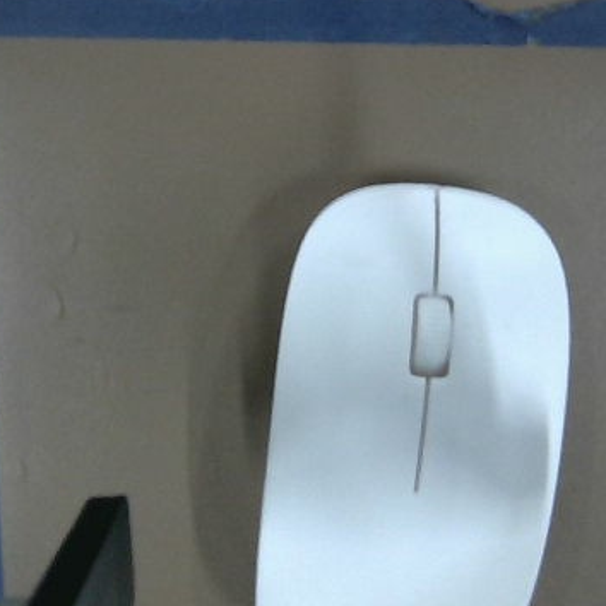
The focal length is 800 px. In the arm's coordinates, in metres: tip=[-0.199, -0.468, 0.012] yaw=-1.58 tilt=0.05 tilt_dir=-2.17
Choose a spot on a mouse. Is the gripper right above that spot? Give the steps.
Mouse: pixel (415, 409)
Spot straight below the gripper: (366, 509)
Gap right in the image ~ 0.010 m
Gap up in the image ~ 0.021 m
Image right, in the arm's axes = (cos(yaw), sin(yaw)) = (cos(-1.58), sin(-1.58)) = (-0.009, -1.000)
Image up, in the arm's axes = (-sin(yaw), cos(yaw)) = (1.000, -0.009)
Move = gap right * image right + gap up * image up = 0.010 * (-0.009, -1.000) + 0.021 * (1.000, -0.009) = (0.021, -0.010) m
Target = tip + move = (-0.199, -0.468) + (0.021, -0.010) = (-0.178, -0.478) m
Distance to move = sqrt(0.021**2 + (-0.010)**2) = 0.023 m
Lined up (within 0.02 m)? 0.023 >= 0.02, so no
